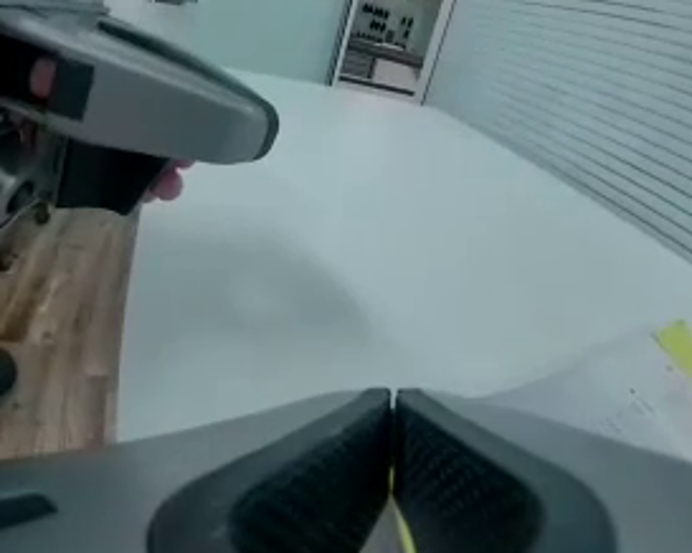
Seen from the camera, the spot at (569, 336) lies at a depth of 223 millimetres.
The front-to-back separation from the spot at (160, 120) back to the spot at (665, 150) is 306 millimetres.
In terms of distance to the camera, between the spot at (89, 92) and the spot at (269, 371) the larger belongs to the spot at (269, 371).
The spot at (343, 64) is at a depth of 1711 millimetres.
